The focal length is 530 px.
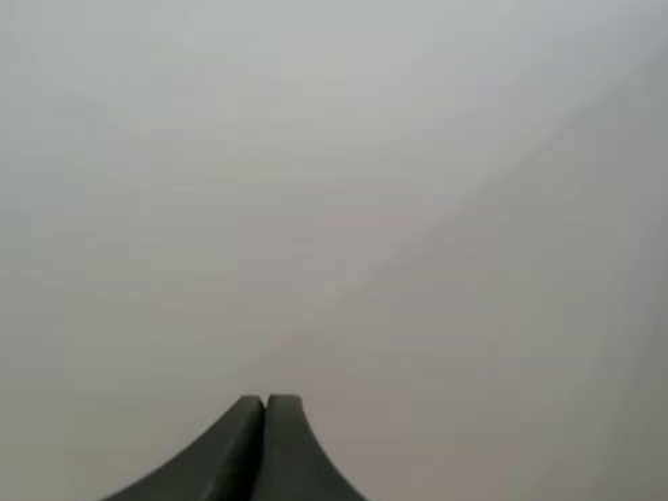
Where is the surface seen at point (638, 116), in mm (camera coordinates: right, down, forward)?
(281, -124, 491)

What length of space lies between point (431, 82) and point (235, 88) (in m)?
0.18

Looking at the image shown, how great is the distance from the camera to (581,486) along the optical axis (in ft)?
1.65

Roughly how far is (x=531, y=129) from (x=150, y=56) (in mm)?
352

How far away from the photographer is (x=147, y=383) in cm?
49.5

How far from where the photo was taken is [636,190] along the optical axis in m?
0.49

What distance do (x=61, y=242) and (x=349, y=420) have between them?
319mm

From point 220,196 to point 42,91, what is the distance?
0.606 feet

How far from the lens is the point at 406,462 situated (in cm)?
50.1

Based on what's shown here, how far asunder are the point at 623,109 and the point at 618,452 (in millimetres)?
328

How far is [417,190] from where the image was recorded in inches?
19.32

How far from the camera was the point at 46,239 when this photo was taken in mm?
486

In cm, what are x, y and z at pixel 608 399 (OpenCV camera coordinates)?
(26.6, 14.5, 50.1)

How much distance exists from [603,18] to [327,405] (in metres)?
0.44

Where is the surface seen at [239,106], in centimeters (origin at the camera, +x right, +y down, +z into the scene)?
(-8.6, -13.0, 48.2)

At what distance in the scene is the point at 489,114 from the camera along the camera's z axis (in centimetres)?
48.8

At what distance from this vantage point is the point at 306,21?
47.8 centimetres

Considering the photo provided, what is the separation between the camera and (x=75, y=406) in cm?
49.5
